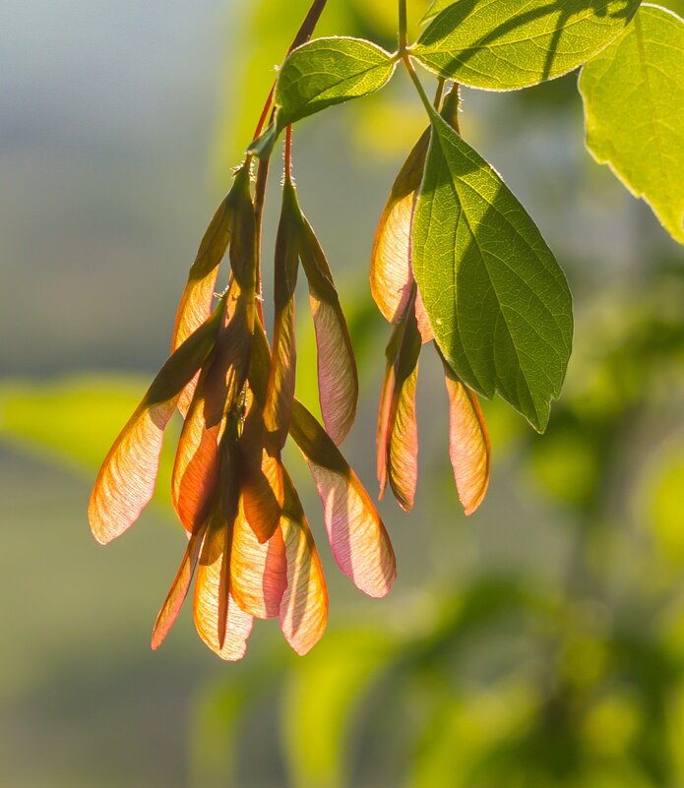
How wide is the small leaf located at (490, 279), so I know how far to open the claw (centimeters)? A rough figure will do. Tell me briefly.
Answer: Approximately 2 centimeters.
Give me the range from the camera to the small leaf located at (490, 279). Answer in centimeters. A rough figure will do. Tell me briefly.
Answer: I'd estimate 25 centimeters.
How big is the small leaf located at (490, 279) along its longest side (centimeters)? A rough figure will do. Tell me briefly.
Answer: Roughly 5 centimeters.
